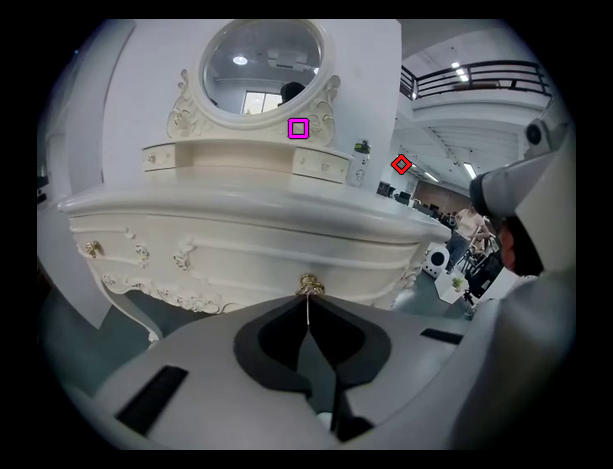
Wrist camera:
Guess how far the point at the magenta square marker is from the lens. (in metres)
Estimated at 0.362 meters.

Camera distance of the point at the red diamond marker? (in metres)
Around 3.682 meters.

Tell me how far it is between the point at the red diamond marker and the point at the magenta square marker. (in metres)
~5.328 meters

